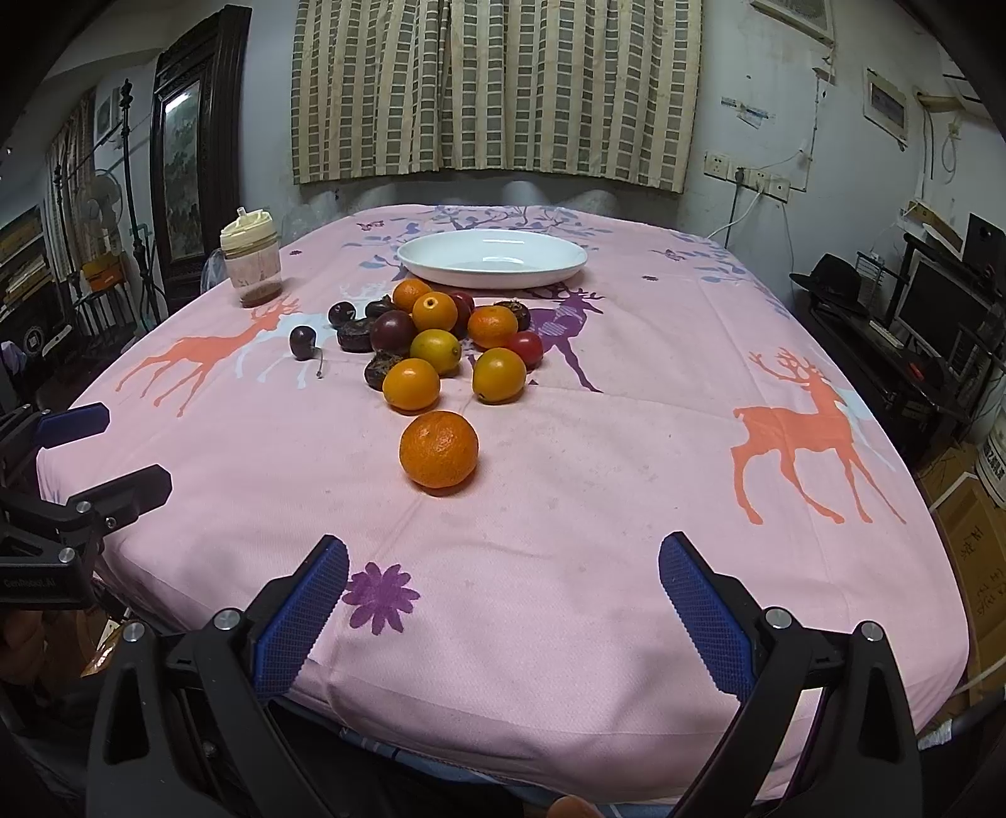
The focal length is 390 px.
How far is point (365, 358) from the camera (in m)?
0.320
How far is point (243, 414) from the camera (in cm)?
25.7
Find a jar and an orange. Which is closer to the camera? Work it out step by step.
Jar: at (249, 242), depth ≈ 37.2 cm
Orange: at (438, 450), depth ≈ 19.9 cm
Comparison: 19.9 < 37.2
Answer: orange
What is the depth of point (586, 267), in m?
0.535
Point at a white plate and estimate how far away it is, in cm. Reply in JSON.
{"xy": [480, 260], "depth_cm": 53.0}
